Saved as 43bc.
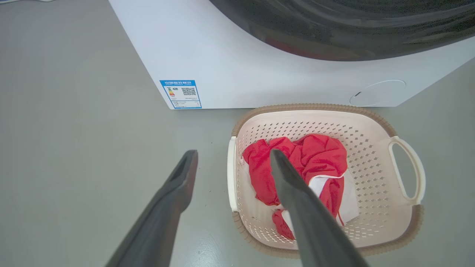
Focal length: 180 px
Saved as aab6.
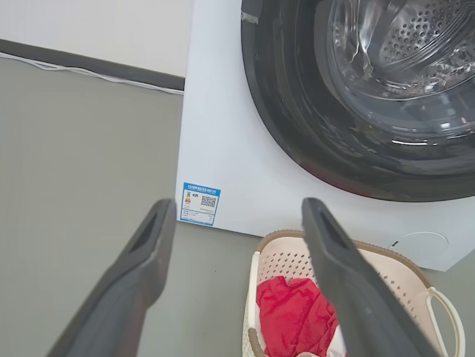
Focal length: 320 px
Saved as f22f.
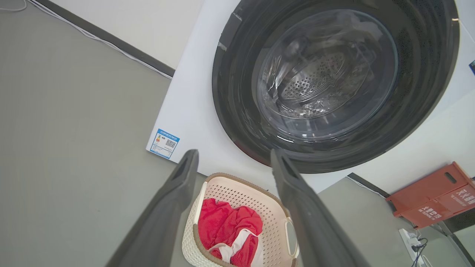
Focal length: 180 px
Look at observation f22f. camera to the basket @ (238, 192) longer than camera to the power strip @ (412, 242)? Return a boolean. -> False
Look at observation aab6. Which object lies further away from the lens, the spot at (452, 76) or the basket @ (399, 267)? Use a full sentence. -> Between the basket @ (399, 267) and the spot at (452, 76), the one that lies farther from the camera is the basket @ (399, 267).
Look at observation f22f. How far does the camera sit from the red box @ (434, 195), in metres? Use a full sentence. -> In camera coordinates, the red box @ (434, 195) has a depth of 1.147 m.
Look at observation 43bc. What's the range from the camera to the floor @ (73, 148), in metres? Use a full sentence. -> The floor @ (73, 148) has a depth from the camera of 0.466 m.
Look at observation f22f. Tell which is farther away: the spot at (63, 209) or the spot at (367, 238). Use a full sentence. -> Comparing how far the spot at (63, 209) and the spot at (367, 238) are from the camera, the farther is the spot at (367, 238).
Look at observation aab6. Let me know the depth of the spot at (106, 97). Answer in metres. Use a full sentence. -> Along the camera's viewing axis, the spot at (106, 97) is 0.988 m out.
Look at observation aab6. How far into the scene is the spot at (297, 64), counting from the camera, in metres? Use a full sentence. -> The distance between the lens and the spot at (297, 64) is 0.396 m.
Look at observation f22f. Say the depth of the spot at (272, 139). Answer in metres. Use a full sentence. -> The distance from the camera to the spot at (272, 139) is 0.508 m.
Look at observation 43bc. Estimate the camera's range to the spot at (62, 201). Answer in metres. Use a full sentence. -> The distance from the camera to the spot at (62, 201) is 0.413 m.
